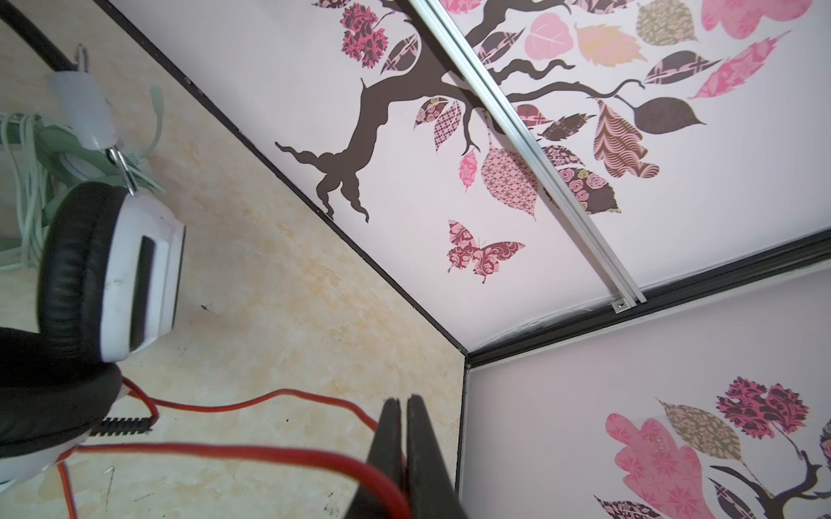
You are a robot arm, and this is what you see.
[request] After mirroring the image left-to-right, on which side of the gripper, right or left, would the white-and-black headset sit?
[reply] right
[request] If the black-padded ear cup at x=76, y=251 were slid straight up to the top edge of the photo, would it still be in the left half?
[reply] yes
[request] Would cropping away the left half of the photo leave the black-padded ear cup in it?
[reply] no
